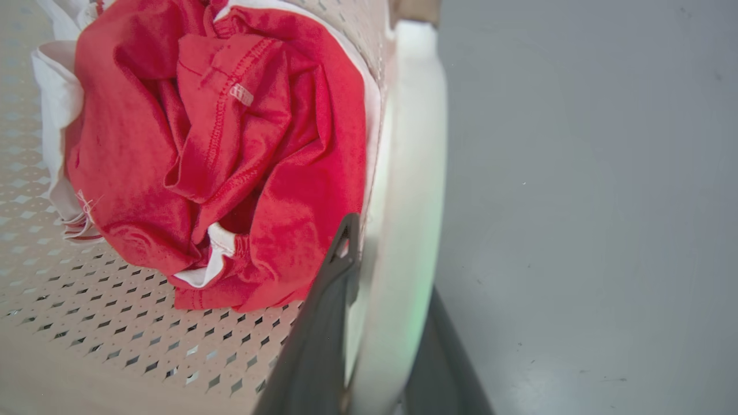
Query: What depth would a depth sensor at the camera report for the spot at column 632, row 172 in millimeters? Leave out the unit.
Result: 202
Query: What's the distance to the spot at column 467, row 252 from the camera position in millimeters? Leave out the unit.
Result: 227
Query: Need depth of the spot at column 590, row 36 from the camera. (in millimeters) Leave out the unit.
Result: 189
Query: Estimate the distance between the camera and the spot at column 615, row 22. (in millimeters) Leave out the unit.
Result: 185
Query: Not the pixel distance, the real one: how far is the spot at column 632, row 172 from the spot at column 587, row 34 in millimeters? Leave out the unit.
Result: 104
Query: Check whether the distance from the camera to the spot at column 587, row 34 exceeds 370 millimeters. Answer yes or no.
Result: no
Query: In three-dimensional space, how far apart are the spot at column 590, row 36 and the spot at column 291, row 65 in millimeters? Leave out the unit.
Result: 204
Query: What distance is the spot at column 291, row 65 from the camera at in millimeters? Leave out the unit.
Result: 174
